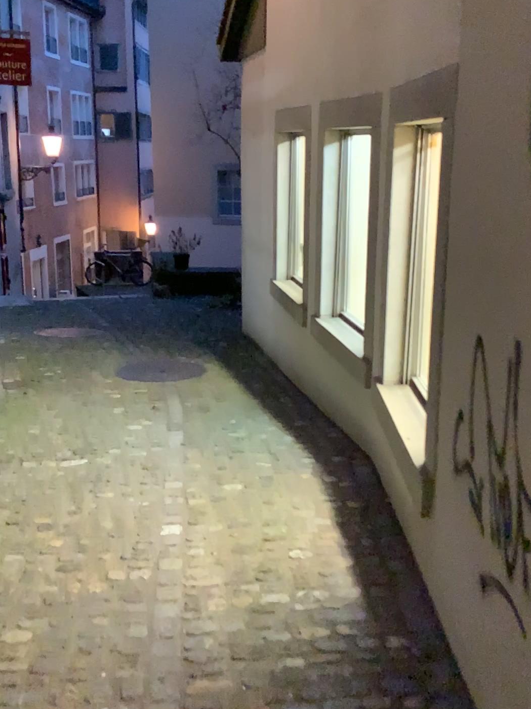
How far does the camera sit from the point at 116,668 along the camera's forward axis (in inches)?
90.5

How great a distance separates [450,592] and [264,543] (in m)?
0.93

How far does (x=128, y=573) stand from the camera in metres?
2.87

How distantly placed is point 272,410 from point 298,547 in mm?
1947

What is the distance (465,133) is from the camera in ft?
7.19

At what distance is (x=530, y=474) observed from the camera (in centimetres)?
166

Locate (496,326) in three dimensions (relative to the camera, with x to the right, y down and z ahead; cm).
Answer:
(55, -7, 191)

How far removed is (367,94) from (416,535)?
81.9 inches

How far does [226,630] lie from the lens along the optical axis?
2.47 metres

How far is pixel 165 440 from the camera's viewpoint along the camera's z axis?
440 centimetres

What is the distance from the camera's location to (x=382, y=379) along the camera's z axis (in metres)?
3.82

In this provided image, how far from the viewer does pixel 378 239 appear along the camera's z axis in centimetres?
389

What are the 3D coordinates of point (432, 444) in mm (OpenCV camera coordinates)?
(551, 297, 2654)

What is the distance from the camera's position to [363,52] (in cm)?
378

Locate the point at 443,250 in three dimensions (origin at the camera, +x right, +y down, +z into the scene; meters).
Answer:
(0.56, -0.33, 2.51)

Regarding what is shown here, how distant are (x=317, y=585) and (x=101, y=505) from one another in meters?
1.16
